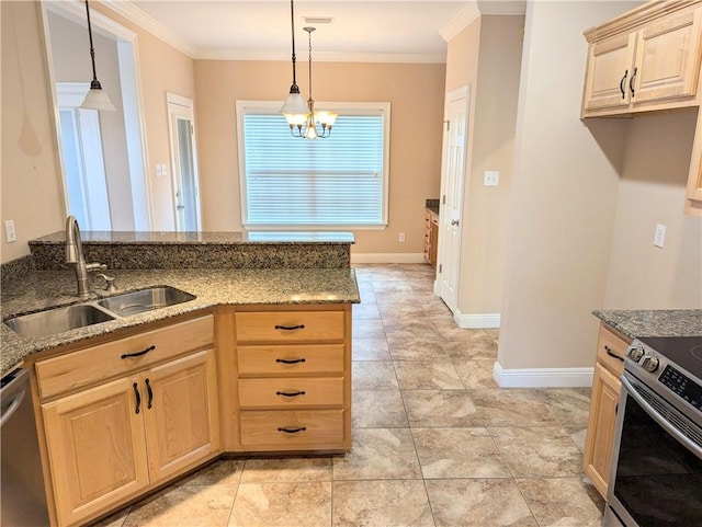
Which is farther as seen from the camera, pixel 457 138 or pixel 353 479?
pixel 457 138

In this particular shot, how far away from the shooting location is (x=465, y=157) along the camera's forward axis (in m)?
4.10

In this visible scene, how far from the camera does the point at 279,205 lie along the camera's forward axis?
6.37 m

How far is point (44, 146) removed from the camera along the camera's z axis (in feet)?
8.77

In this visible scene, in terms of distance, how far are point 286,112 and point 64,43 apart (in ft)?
8.94

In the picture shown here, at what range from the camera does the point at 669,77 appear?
198 centimetres

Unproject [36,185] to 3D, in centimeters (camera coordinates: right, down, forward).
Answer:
(-174, -43, 262)

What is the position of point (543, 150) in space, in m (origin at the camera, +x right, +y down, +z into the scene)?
(1.15, -0.67, 2.82)

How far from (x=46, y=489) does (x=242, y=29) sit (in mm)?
4234

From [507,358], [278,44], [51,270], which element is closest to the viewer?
[51,270]

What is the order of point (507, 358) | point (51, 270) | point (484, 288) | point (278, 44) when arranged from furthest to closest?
point (278, 44)
point (484, 288)
point (507, 358)
point (51, 270)

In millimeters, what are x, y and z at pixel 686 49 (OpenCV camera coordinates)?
(1336, -853, 1889)

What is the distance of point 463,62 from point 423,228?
267 cm

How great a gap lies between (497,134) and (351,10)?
159 centimetres

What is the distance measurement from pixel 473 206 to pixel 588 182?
4.17 ft

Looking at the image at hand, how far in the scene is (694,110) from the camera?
7.18 feet

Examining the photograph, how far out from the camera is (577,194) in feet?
9.46

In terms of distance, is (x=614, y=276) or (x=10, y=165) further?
(x=614, y=276)

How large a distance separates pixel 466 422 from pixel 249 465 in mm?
1261

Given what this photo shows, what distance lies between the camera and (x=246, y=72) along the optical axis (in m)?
5.90

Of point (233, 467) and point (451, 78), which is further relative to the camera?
point (451, 78)

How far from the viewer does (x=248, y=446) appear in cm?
239

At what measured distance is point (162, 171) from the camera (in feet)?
15.2
